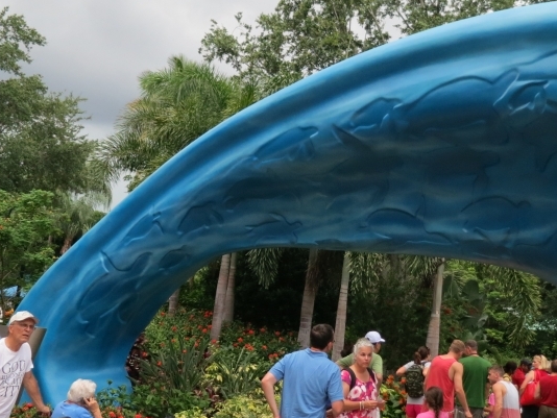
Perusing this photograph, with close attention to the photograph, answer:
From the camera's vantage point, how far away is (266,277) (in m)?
15.9

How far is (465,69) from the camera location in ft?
18.2

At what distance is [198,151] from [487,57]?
321 centimetres

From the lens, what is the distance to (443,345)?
1753 centimetres

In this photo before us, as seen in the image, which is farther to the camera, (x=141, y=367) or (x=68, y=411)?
(x=141, y=367)

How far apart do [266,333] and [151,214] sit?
8.14 metres

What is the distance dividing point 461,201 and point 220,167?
237 centimetres

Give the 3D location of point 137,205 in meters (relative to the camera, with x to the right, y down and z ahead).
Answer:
(-1.47, -0.03, 8.60)

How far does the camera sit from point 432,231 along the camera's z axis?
21.5 feet

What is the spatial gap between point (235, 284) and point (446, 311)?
15.8 ft

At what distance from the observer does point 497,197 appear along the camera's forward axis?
5991 mm

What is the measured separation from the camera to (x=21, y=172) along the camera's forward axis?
25.8 meters

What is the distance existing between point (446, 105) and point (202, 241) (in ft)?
11.2

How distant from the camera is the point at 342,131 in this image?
6.33 m

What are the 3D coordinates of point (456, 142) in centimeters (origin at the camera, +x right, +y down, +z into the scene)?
(128, -48, 578)

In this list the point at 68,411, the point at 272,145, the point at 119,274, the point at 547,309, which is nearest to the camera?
the point at 68,411

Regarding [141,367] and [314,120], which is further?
[141,367]

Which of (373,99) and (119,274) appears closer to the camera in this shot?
(373,99)

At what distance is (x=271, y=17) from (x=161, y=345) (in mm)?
9505

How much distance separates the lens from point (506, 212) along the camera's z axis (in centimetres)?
598

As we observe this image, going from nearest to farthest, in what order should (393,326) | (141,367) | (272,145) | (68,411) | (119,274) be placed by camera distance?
(68,411) < (272,145) < (119,274) < (141,367) < (393,326)

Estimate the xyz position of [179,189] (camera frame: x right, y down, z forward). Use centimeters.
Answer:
(-97, -20, 808)

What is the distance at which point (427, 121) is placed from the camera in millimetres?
5788
